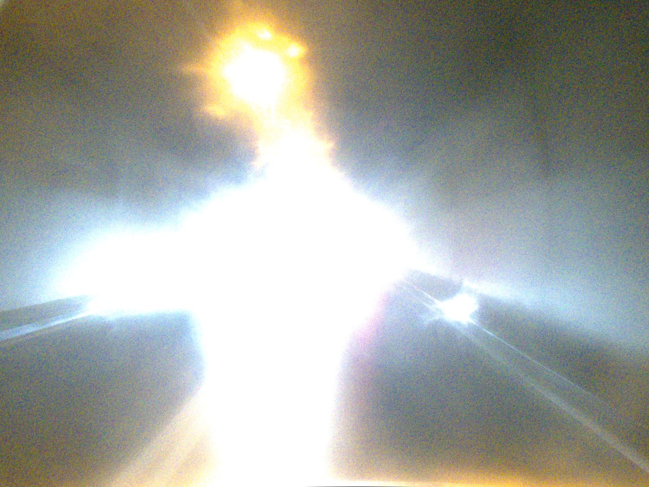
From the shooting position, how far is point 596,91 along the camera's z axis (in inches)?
373

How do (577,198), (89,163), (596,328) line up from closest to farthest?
(596,328), (577,198), (89,163)

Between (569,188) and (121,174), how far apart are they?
41.7 ft

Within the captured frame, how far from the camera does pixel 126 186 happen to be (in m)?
20.3

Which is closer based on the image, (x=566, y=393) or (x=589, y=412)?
(x=589, y=412)

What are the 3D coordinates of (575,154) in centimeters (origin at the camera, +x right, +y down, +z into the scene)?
(415, -141, 1065)

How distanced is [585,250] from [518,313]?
291 centimetres

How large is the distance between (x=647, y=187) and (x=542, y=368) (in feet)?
9.06

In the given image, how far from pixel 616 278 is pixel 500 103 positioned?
242 inches

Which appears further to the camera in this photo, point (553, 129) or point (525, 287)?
point (525, 287)

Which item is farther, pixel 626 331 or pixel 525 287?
pixel 525 287

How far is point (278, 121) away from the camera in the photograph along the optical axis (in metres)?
19.3

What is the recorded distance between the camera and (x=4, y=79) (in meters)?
12.0

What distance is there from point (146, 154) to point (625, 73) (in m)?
15.5

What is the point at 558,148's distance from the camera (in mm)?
11598

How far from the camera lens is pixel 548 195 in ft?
41.0

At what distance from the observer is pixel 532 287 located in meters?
12.9

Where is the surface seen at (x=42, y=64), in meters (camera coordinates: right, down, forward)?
(-5.33, -3.23, 12.67)

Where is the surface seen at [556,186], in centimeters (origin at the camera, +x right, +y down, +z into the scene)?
(425, -98, 1179)

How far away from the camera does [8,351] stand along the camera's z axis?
9568mm

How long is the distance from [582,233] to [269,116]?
10945mm

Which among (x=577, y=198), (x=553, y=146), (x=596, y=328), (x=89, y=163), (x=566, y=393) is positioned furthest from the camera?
(x=89, y=163)

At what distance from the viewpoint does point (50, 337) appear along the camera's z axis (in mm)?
10713
